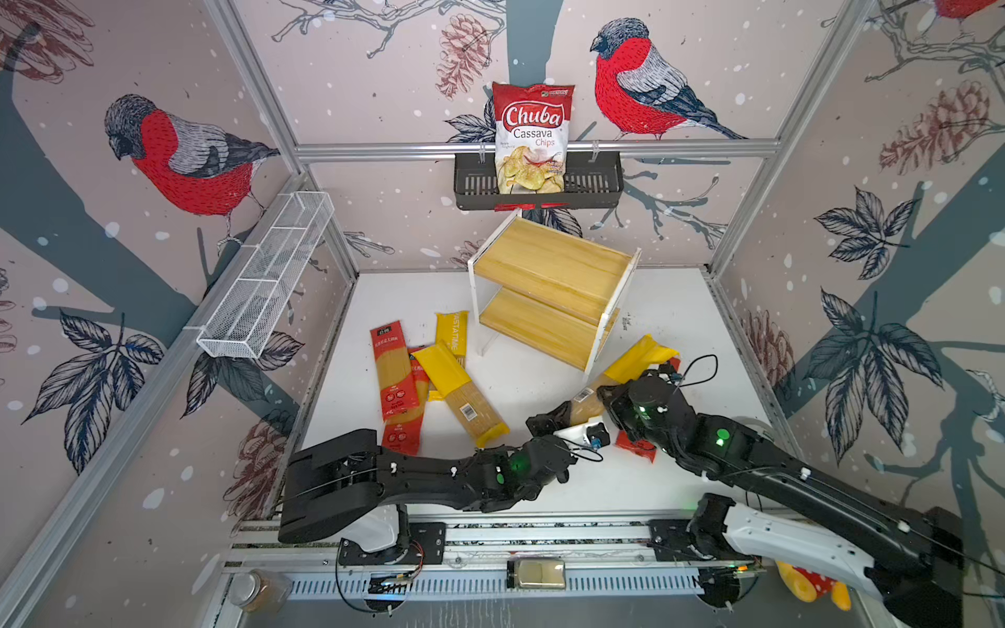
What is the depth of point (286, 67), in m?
0.818
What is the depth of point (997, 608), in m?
0.548
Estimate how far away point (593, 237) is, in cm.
120.4
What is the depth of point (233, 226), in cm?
78.0
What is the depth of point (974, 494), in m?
0.568
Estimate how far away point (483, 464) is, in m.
0.586
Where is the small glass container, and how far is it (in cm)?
(525, 574), 67.8 cm
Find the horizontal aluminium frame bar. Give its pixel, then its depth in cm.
(570, 146), 89.1 cm
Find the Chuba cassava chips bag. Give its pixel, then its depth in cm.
(532, 121), 85.2 cm
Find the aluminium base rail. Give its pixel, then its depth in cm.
(604, 559), 73.2 cm
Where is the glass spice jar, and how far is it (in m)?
(254, 590), 0.614 m
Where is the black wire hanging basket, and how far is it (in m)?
(588, 183), 1.085 m
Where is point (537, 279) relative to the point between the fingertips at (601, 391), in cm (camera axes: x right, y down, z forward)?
-12.8, -22.3, -0.2
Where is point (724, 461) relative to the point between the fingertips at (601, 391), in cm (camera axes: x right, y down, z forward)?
10.4, 3.2, -25.9
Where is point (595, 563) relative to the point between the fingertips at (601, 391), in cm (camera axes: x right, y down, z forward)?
-1.8, 31.9, -3.7
